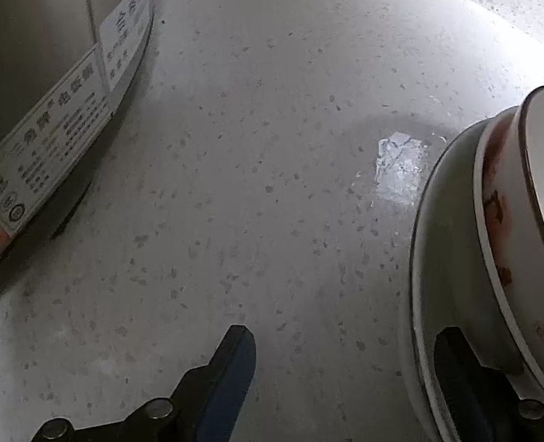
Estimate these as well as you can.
Find out if the speckled white counter near (264, 141) is farther than 30 cm from the camera
No
I'd like the distance from the camera to point (205, 393). Round it. Answer in a sentence.
It's about 8 cm away.
Depth reading at point (198, 8)? Round it. Answer in a sentence.
I'd estimate 17 cm.
Is it point (338, 152) or point (280, 417) that's farther from the camera? Answer in a sentence.
Point (338, 152) lies farther out.
